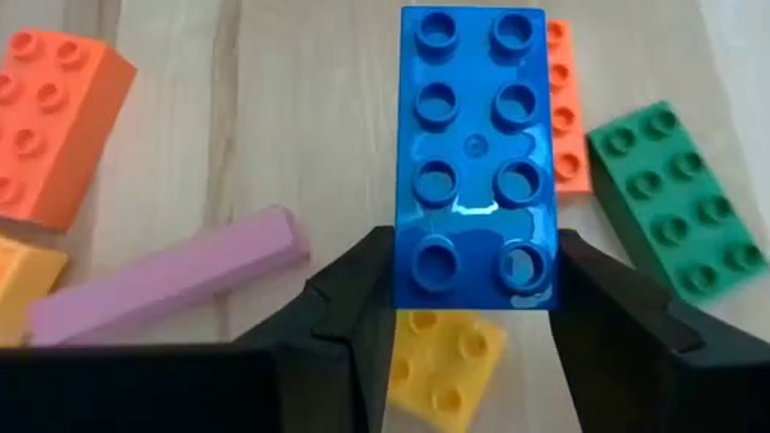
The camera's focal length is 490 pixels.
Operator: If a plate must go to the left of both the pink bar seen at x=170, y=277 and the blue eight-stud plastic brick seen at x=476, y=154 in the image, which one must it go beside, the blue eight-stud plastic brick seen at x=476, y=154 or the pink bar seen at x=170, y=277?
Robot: The pink bar.
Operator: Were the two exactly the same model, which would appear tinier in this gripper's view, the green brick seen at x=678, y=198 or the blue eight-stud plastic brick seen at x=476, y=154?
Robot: The green brick.
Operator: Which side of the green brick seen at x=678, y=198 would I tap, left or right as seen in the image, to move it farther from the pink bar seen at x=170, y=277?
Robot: Left.
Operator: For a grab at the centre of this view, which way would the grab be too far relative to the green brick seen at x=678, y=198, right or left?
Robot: Left.
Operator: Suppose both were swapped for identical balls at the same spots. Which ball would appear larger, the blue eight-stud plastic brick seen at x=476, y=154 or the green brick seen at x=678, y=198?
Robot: The blue eight-stud plastic brick.
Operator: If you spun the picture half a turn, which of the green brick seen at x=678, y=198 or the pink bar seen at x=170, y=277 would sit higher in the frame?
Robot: The pink bar.
